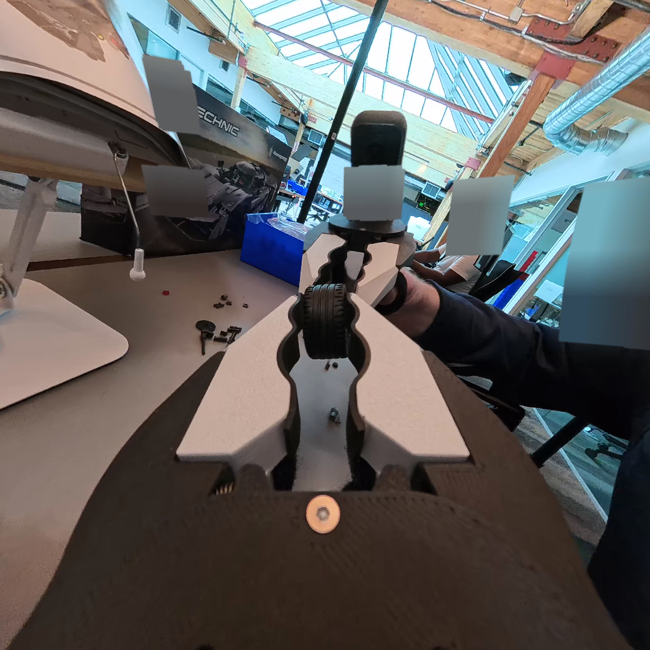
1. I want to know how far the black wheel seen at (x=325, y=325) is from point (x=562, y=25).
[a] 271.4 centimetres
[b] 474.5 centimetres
b
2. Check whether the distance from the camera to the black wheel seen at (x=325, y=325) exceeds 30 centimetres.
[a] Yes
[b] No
b
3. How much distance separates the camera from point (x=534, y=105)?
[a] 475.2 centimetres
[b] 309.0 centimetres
b
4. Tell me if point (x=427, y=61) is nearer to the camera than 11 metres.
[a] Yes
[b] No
a
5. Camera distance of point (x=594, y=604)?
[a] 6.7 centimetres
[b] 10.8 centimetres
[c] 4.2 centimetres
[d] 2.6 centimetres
c
